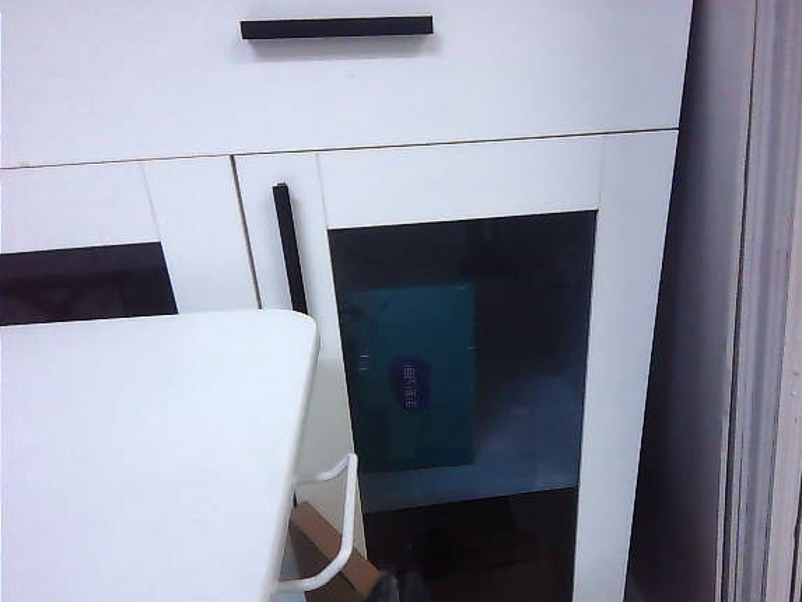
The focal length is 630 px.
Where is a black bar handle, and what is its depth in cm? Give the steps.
Position in the image: (336, 27)
Edge pixels: (241, 30), (433, 24)
Size in the image = √((433 - 241)² + (30 - 24)²) = 192 px
True size ≈ 14.8 cm
Distance = focal length × true size / size in the image = 630 × 14.8 / 192 = 48.6 cm
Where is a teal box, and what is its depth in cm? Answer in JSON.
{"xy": [407, 380], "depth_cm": 70.7}
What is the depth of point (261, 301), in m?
0.601
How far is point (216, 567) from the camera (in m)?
0.279
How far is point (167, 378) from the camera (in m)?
0.432
